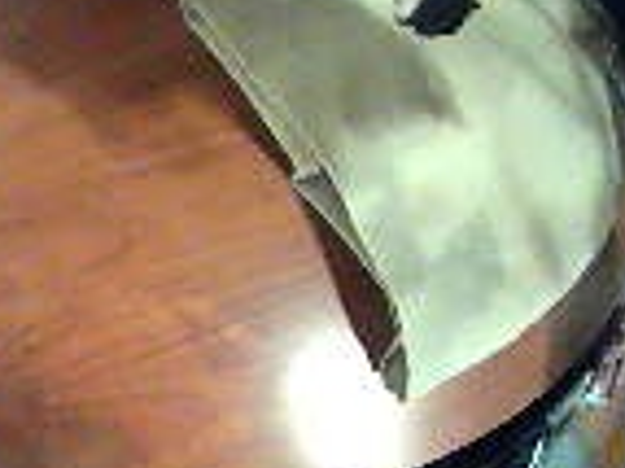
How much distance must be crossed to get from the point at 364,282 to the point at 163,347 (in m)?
0.101

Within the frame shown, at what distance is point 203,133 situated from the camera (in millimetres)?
138

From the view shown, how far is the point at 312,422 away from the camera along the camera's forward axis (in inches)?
6.87

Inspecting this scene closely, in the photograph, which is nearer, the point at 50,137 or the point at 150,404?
the point at 50,137

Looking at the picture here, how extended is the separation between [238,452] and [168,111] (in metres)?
0.180

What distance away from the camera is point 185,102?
13.4cm

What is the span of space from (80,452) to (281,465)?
12.2 centimetres

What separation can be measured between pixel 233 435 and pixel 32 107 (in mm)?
200

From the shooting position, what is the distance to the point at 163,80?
130mm

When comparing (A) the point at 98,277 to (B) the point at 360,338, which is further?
(B) the point at 360,338

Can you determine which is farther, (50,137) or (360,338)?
(360,338)

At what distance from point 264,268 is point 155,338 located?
0.201ft

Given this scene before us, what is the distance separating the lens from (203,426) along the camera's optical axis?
155 millimetres

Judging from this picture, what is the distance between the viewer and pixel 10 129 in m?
0.106

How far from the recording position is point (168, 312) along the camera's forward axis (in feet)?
0.463

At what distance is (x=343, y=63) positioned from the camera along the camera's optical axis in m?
0.129

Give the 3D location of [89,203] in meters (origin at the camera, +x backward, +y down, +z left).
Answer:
(-0.123, -0.017, 0.094)

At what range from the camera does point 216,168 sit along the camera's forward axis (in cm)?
14.1

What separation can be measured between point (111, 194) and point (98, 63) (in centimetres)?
6.2

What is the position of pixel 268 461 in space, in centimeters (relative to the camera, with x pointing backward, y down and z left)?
(-17.2, 12.6, 1.0)

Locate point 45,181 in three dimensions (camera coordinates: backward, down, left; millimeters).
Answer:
(-114, -29, 114)
